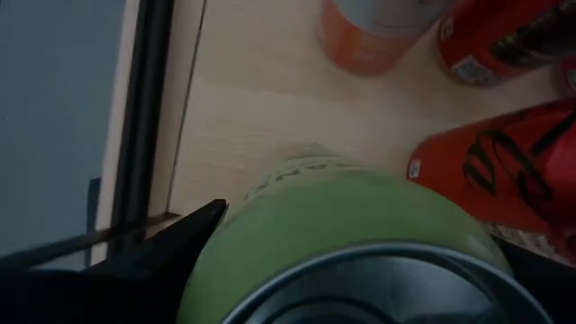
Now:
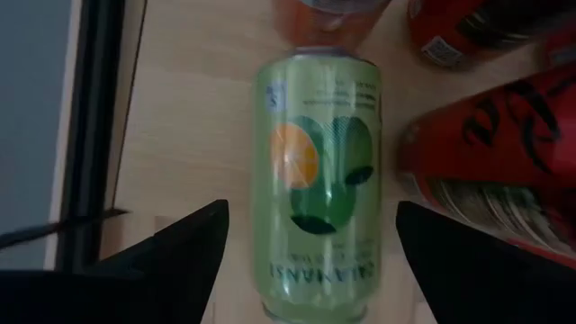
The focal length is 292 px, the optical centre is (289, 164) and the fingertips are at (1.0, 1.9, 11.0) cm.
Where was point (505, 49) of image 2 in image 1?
[529, 67]
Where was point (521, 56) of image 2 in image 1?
[542, 74]
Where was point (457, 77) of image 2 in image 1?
[483, 93]
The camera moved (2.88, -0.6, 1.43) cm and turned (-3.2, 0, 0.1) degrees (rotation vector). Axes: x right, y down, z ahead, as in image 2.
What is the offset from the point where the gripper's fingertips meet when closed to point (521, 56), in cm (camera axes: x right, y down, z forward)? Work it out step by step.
Match in image 1: (542, 74)
Lens distortion: small
Without the rotation = (542, 74) rotated by (3.2, 0, -0.1) degrees = (547, 55)
Disparity in x = 547 - 521 = 26 px
Pixels from centre = 547 - 289 = 258 px
Depth = (focal length * move right - pixels from centre * move ahead) / disparity = (292 * 2.88 - 258 * 1.43) / 26 = (840.96 - 368.94) / 26 = 472.02 / 26 = 18.2 cm
Right of the camera ≈ 14.6 cm
Down from the camera ≈ -6.9 cm
Offset = (right, down, depth) - fingertips = (14.6, -6.9, 18.2) - (1.0, 1.9, 11.0) = (13.6, -8.8, 7.2) cm
Between the fingers? no
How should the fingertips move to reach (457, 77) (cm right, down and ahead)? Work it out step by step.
Match in image 1: (483, 93)
Lens distortion: small
Without the rotation = (483, 93) rotated by (3.2, 0, -0.1) degrees = (486, 75)
Disparity in x = 486 - 457 = 29 px
Pixels from centre = 486 - 289 = 197 px
Depth = (focal length * move right - pixels from centre * move ahead) / disparity = (292 * 2.88 - 197 * 1.43) / 29 = (840.96 - 281.71) / 29 = 559.25 / 29 = 19.3 cm
Right of the camera = (x - centre x) * depth / focal length = (457 - 289) * 19.3 / 292 = 11.1 cm
Down from the camera = (y - centre y) * depth / focal length = (77 - 164) * 19.3 / 292 = -5.8 cm
Offset = (right, down, depth) - fingertips = (11.1, -5.8, 19.3) - (1.0, 1.9, 11.0) = (10.1, -7.7, 8.3) cm
Between the fingers? no
